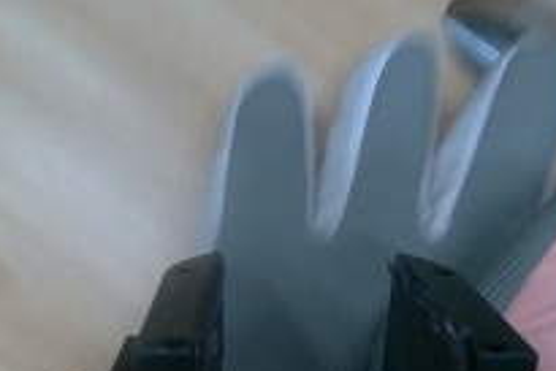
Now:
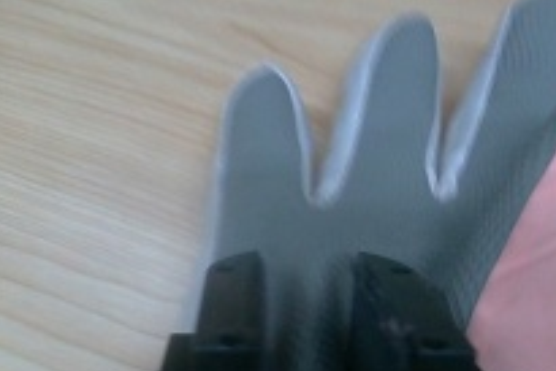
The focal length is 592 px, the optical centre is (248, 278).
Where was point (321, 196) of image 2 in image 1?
moved
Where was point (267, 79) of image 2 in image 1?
moved
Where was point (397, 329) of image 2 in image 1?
on the gripper
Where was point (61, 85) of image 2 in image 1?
out of view
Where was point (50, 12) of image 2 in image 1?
out of view
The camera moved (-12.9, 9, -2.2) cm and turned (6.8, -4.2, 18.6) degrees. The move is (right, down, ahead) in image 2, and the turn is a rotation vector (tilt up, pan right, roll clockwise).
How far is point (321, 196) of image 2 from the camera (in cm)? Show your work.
Match in image 1: it moved, so can't triangulate
Depth by eye ≈ 12.7 cm
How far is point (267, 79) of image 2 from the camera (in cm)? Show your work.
Match in image 1: it moved, so can't triangulate
Depth by eye ≈ 14.5 cm
